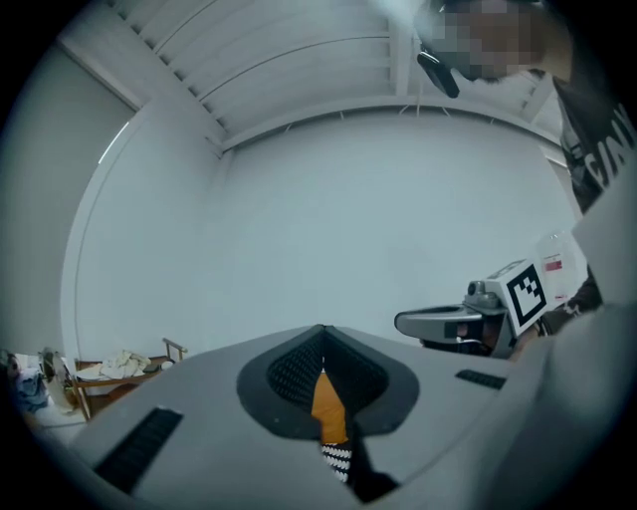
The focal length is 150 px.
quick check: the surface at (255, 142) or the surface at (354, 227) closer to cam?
surface at (354, 227)

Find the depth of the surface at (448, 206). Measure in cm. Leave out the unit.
77

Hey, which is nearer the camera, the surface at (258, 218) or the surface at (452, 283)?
surface at (452, 283)

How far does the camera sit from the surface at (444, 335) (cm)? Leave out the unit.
12

